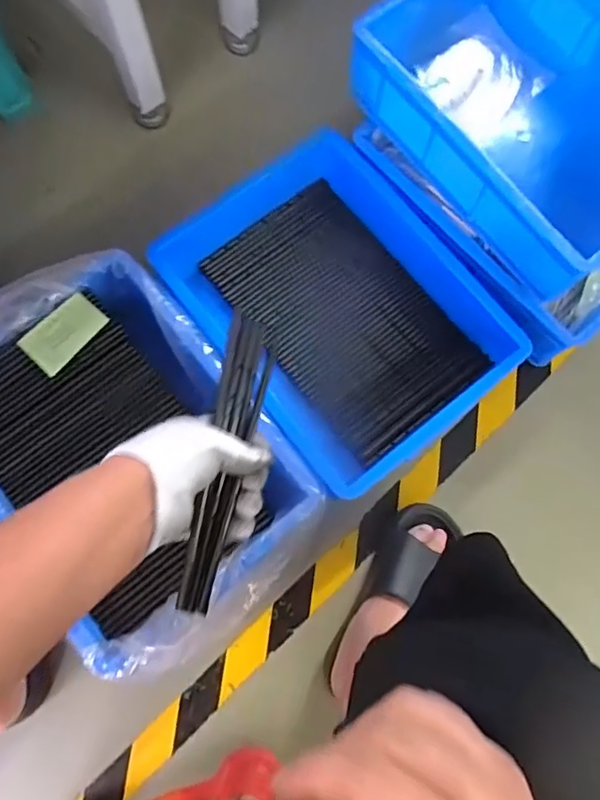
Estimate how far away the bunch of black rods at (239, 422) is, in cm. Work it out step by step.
Edges: (255, 320), (197, 614)
Actual size ≈ 22.2 cm
Size in pixels = √((255 - 197)² + (614 - 320)²) = 300 px
Focal length ≈ 560 px
Distance from the camera = focal length · actual size / size in pixels = 560 · 22.2 / 300 = 41.4 cm
